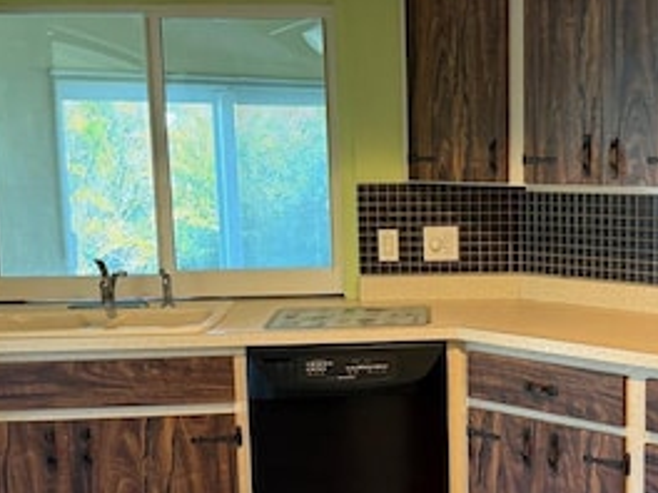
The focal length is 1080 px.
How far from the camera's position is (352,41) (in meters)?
3.73

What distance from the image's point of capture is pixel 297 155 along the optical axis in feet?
12.5

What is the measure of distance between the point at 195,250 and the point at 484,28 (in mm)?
1256

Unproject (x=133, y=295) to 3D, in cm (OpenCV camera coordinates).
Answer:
(-65, 17, 382)

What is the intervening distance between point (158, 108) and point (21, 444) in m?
1.21

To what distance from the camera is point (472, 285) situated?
3740 millimetres

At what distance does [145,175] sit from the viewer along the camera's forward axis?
3.84 meters

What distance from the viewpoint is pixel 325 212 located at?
3818 mm

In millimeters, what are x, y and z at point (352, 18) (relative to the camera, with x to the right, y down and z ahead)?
(89, -773, 3730)

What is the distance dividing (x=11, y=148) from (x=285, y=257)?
99 centimetres

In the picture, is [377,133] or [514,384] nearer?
[514,384]

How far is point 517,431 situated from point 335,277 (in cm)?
102

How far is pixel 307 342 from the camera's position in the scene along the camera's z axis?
3211mm

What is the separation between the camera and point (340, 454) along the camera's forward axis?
3.23 metres

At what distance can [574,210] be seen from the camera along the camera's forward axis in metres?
3.56

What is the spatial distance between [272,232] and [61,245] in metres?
0.72

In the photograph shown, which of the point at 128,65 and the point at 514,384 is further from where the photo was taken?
the point at 128,65

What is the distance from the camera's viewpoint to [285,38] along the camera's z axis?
381 cm

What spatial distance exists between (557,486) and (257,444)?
91cm

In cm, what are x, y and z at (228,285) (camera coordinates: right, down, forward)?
(-34, 14, 384)
